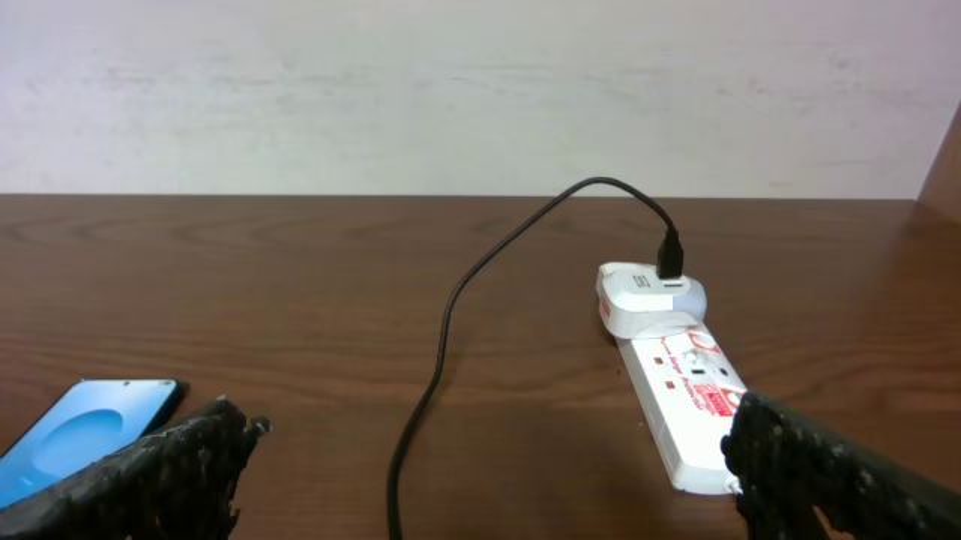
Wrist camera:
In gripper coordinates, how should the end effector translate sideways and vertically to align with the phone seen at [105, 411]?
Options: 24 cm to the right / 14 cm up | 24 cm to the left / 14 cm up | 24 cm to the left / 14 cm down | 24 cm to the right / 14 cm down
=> 24 cm to the left / 14 cm down
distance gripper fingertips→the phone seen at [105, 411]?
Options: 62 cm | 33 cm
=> 33 cm
